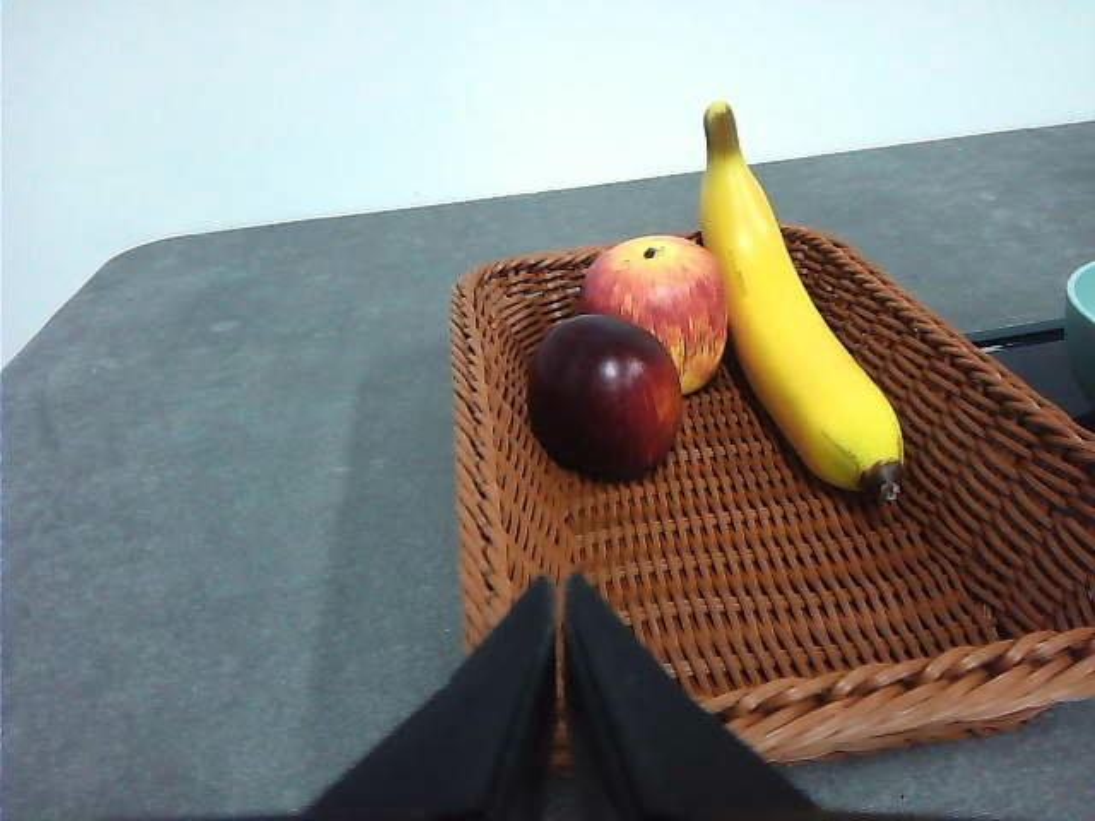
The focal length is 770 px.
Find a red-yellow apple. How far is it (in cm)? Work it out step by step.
Pixel: (659, 283)
Edge pixels: (606, 250), (724, 344)
Span in pixels = sqrt((724 - 606)^2 + (344 - 250)^2) = 151 px
Physical span: about 6.9 cm
Depth = focal length * physical span / span in pixels = 770 * 6.9 / 151 = 35.2 cm
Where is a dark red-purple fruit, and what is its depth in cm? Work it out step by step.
Pixel: (606, 406)
Edge pixels: (605, 315), (605, 476)
Span in pixels = 476 - 315 = 161 px
Physical span: about 6.5 cm
Depth = focal length * physical span / span in pixels = 770 * 6.5 / 161 = 31.1 cm
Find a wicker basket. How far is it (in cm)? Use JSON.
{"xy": [834, 620], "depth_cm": 25.6}
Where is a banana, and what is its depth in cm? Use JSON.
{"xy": [827, 406], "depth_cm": 29.7}
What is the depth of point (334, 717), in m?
0.248
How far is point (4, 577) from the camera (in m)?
0.316
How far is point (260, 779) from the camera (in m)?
0.232
